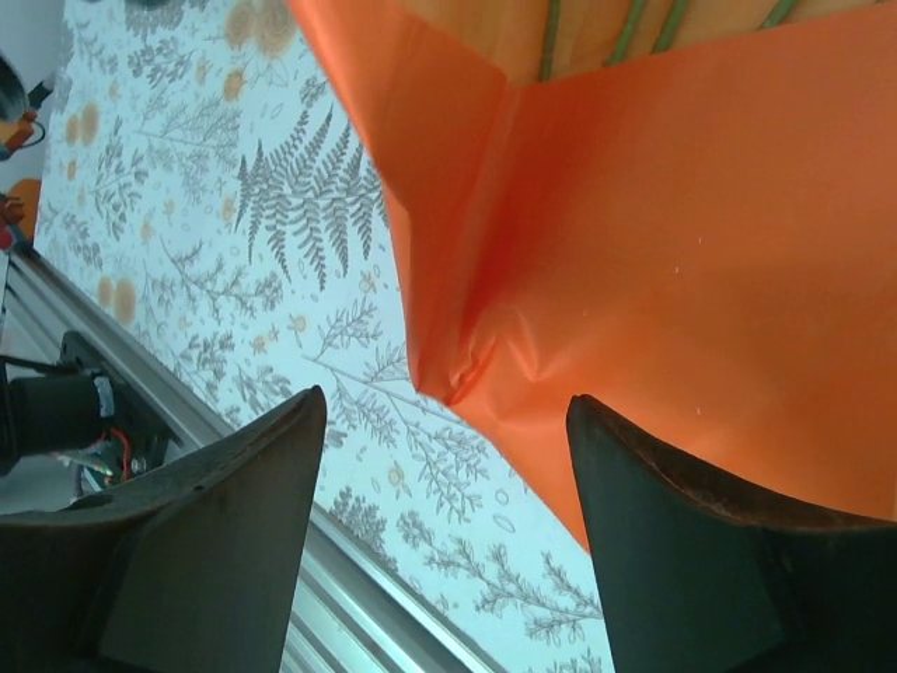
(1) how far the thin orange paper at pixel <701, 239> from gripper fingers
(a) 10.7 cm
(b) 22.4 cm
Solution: a
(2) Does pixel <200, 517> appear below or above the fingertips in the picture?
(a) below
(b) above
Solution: a
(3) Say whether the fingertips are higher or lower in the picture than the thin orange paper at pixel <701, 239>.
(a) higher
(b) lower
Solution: b
